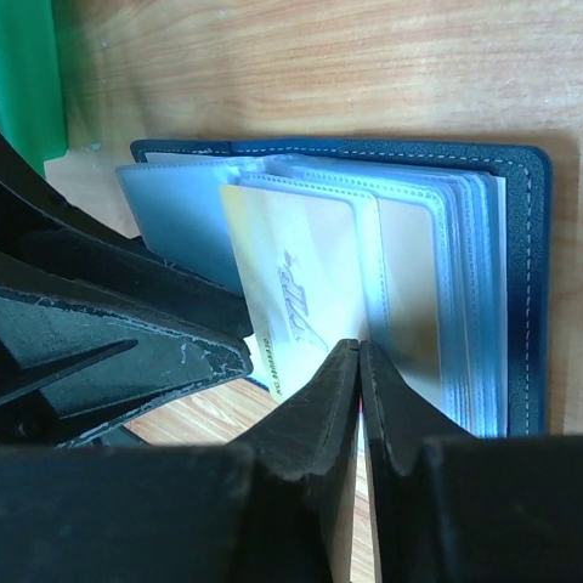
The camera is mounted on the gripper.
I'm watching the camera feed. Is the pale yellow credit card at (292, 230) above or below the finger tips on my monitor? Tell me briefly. The pale yellow credit card at (292, 230) appears above the finger tips in the image.
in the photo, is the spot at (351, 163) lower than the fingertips No.
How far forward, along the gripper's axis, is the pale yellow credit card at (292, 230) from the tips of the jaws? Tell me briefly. Something like 2.6 cm.
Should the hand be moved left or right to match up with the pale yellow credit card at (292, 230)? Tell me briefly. Hmm, left.
